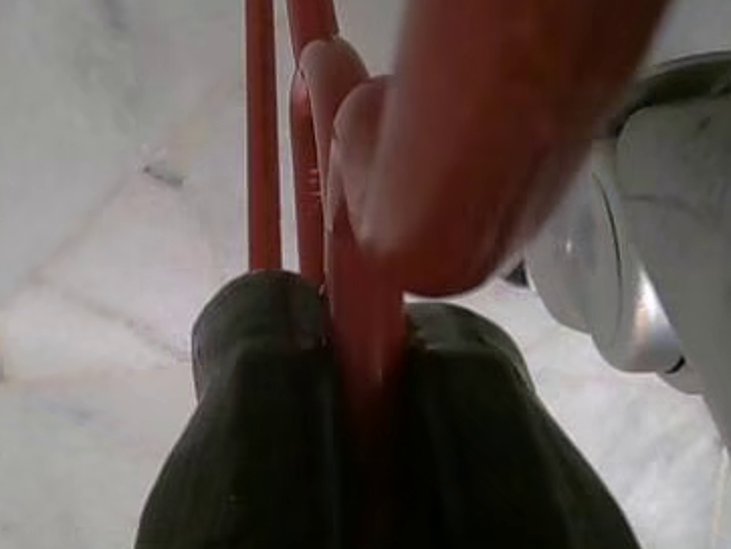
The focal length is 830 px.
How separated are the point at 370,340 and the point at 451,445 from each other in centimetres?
1.3

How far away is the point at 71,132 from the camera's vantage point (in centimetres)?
62.0

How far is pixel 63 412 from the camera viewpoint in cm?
69.8

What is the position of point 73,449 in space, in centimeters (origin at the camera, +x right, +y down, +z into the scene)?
(-25.9, 15.5, 70.9)

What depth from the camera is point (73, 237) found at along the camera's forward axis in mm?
645

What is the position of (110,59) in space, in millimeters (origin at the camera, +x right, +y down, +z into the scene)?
(-196, -165, 604)

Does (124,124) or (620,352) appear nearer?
(620,352)

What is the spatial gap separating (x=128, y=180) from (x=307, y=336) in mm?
588

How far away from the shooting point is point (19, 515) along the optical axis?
2.407 ft

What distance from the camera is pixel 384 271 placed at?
78 mm

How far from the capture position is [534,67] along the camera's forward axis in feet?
0.24

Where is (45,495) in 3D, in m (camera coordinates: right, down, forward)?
(-0.291, 0.202, 0.726)

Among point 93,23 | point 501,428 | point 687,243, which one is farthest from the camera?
point 93,23

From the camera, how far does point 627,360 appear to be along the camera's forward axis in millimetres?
326

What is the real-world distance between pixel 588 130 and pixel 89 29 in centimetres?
59.4

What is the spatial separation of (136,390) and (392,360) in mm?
650

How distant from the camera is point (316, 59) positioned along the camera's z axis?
0.342 feet

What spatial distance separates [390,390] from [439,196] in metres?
0.02

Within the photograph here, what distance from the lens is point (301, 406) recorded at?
0.07 m

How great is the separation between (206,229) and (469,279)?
57.7 centimetres

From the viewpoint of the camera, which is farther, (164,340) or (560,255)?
(164,340)

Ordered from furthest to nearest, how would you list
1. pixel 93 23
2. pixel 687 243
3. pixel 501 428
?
1. pixel 93 23
2. pixel 687 243
3. pixel 501 428

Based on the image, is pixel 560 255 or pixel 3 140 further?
pixel 3 140
